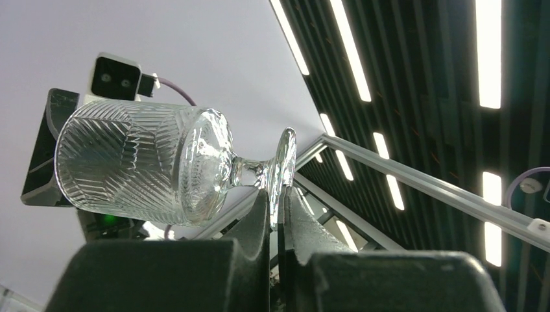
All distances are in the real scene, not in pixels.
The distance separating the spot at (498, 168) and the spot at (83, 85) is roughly 89.0 inches.
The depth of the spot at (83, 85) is 23.8 inches.
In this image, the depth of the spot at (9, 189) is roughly 23.9 inches.
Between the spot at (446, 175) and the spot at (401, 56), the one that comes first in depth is the spot at (401, 56).
